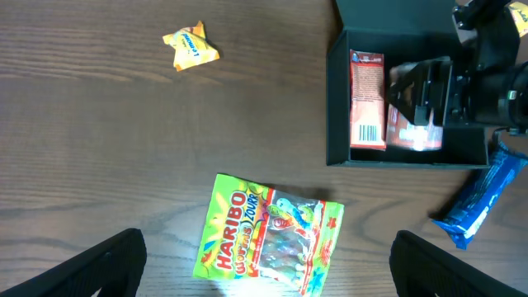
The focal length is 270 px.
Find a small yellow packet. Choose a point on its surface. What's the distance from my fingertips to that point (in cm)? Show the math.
Where the fingertips would meet: at (263, 243), depth ≈ 9.5 cm
Small yellow packet: at (196, 53), depth ≈ 38.0 cm
Ahead = object depth − fingertip depth = 38.0 − 9.5 = 28.5 cm
Right of the fingertips ≈ -9.8 cm
Down from the fingertips ≈ -17.0 cm
Distance = √(ahead² + right² + down²) = √(28.5² + (-9.8)² + (-17.0)²) = 34.6 cm
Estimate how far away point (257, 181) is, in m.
0.40
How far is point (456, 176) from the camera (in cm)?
43.0
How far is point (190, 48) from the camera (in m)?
0.38
